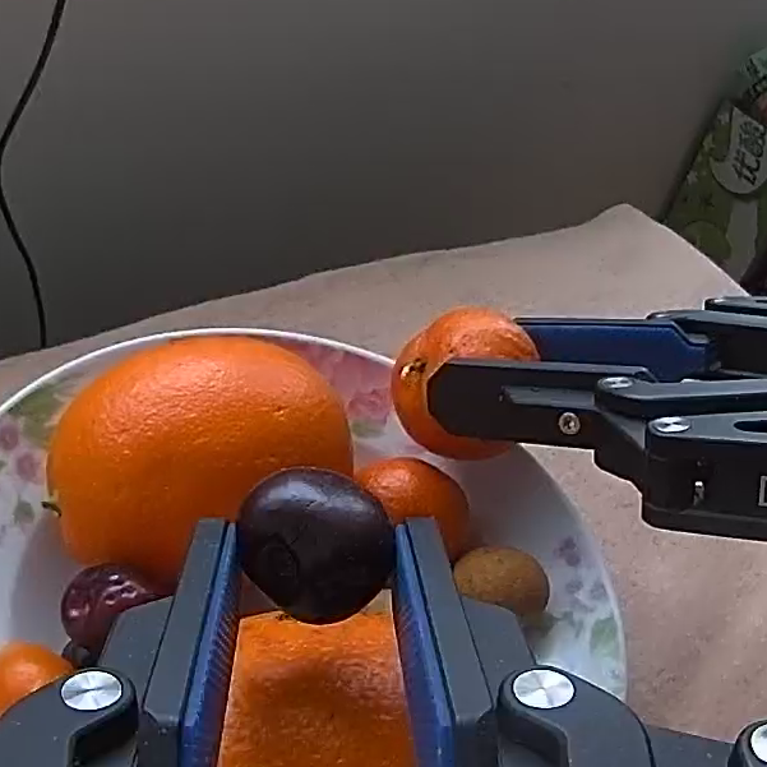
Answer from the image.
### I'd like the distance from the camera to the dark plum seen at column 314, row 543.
11.3 cm.

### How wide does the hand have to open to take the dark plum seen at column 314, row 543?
2.5 cm.

